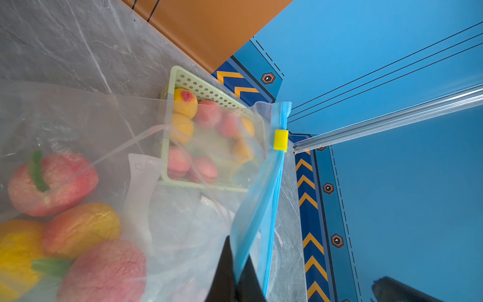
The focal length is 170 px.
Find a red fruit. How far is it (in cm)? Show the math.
Pixel: (208, 113)
Edges: (204, 128), (212, 100)
Size in the image = √((212 − 204)² + (128 − 100)²) = 29 px
Physical size ≈ 6.7 cm
Depth = focal length × physical size / size in the image = 170 × 6.7 / 29 = 39.3 cm
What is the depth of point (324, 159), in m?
0.808
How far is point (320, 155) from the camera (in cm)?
82.9
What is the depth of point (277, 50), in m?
0.471
